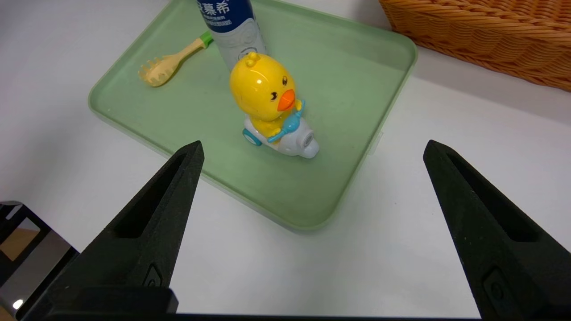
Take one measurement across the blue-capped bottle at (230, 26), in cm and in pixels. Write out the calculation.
Real span ≈ 4.5 cm
Edge pixels: (212, 35), (254, 16)
Span in the image = √((254 - 212)² + (35 - 16)²) = 46 px
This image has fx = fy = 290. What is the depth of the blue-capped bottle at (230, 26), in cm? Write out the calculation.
Depth = focal length × real span / span in the image = 290 × 4.5 / 46 = 28.4 cm
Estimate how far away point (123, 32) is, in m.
0.46
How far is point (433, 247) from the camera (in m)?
0.27
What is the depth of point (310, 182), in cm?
30.8
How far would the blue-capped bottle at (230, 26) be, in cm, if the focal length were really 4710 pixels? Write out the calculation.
Depth = focal length × real span / span in the image = 4710 × 4.5 / 46 = 460.8 cm
